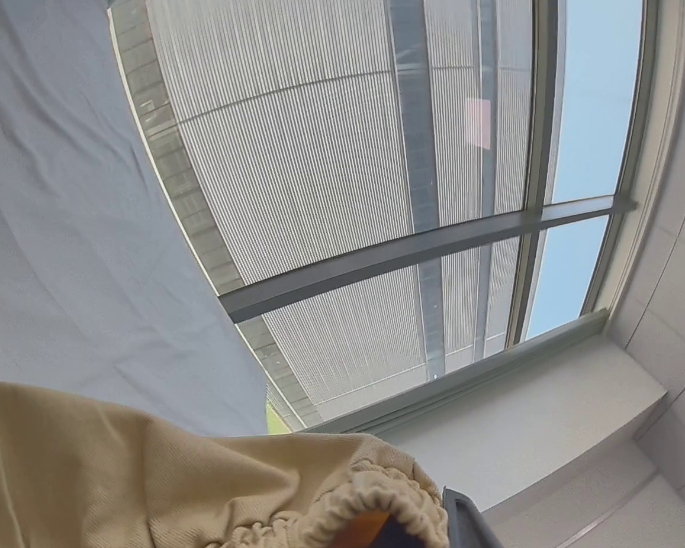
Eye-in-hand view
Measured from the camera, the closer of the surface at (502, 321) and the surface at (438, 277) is the surface at (438, 277).
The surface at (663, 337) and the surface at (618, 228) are 0.9 meters apart.
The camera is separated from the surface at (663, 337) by 1.4 meters.
